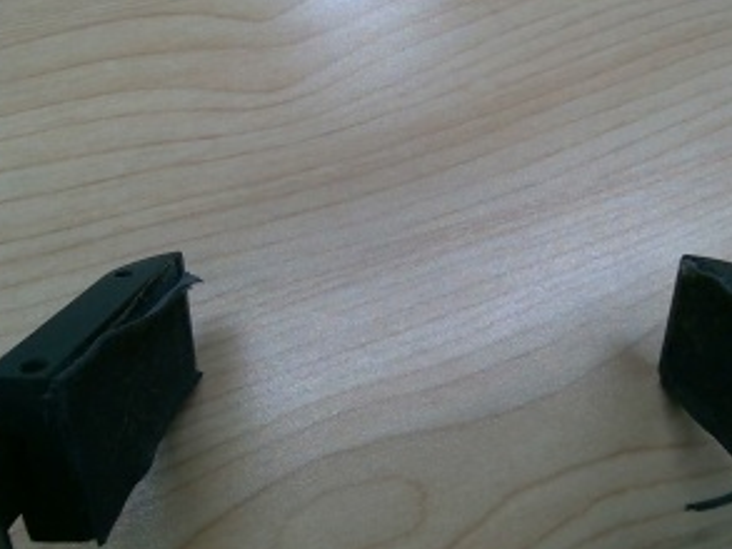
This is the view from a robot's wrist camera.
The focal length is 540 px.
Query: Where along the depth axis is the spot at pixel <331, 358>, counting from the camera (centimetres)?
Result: Seen from the camera, the spot at pixel <331, 358> lies at a depth of 10.0 cm.
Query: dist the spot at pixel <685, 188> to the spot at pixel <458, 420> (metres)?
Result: Going straight from the spot at pixel <685, 188> to the spot at pixel <458, 420> covers 0.071 m.
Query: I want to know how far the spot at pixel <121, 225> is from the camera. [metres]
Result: The spot at pixel <121, 225> is at a depth of 0.112 m.
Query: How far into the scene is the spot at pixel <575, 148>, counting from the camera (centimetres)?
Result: The spot at pixel <575, 148> has a depth from the camera of 12.0 cm.
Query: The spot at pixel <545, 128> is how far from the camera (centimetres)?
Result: From the lens, the spot at pixel <545, 128> is about 12.2 cm away.
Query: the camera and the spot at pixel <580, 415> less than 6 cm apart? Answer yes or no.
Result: No.
